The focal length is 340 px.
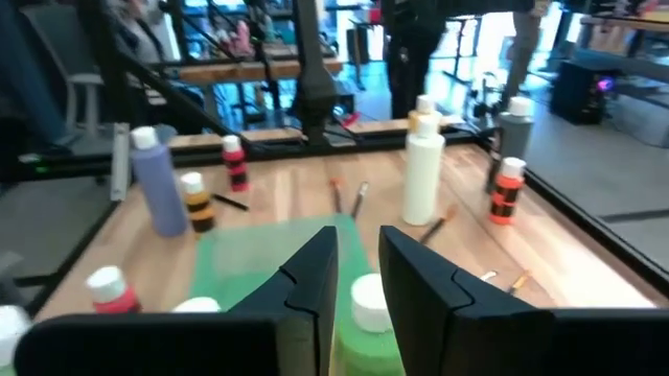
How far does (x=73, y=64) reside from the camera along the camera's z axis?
1926 millimetres

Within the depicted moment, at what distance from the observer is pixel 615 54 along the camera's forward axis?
310.5cm

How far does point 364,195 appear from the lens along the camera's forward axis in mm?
597

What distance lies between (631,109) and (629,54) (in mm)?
478

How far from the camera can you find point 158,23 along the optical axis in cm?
174.3

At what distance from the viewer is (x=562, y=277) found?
41.7 cm

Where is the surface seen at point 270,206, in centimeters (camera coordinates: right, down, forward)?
(-10.6, 3.7, 58.0)

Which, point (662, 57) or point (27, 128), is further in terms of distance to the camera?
point (662, 57)

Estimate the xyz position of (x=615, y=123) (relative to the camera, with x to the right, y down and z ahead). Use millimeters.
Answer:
(2581, -556, 3064)

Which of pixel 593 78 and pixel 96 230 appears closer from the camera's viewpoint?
pixel 96 230

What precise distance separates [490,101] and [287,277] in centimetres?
281.4

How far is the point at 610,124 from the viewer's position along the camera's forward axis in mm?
3064

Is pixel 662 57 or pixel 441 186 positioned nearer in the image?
pixel 441 186

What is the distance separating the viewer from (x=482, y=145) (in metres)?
0.757

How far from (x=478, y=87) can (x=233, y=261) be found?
8.859ft

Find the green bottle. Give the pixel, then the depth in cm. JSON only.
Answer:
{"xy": [368, 303], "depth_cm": 19.3}

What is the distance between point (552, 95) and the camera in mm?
3347

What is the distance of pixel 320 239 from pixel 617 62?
3960mm
